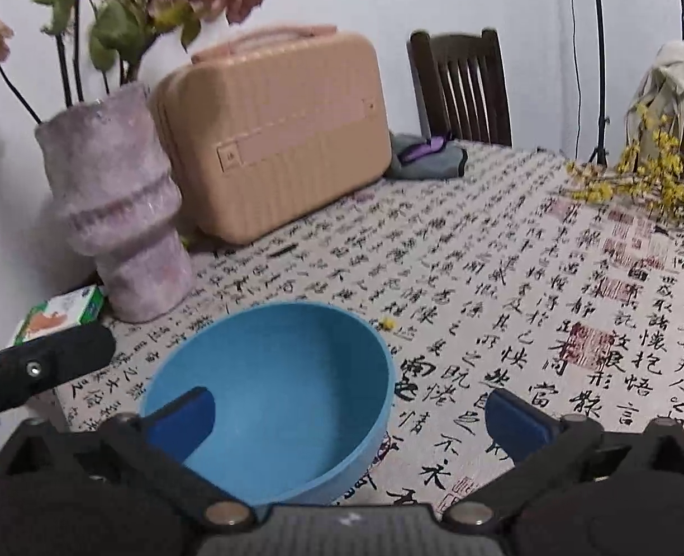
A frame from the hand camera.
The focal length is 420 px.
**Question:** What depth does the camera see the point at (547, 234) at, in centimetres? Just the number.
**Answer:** 45.2

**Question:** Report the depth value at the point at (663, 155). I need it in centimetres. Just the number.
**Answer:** 37.5

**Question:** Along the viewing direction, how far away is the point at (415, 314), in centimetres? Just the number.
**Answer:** 37.0

